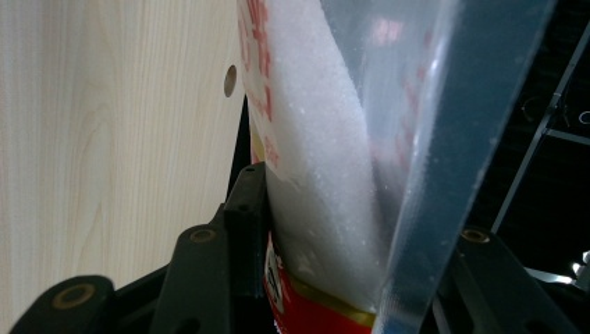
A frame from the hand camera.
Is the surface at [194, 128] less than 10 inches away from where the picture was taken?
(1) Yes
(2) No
2
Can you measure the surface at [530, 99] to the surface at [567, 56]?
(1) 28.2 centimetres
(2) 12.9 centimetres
1
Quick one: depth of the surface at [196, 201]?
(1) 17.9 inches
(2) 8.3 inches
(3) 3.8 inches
1
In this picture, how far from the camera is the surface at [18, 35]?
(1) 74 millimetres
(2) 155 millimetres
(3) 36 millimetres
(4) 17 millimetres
2
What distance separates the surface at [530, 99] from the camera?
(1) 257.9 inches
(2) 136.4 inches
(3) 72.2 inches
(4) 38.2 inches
3
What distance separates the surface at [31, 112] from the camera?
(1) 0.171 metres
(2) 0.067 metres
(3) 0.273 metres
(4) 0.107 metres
1
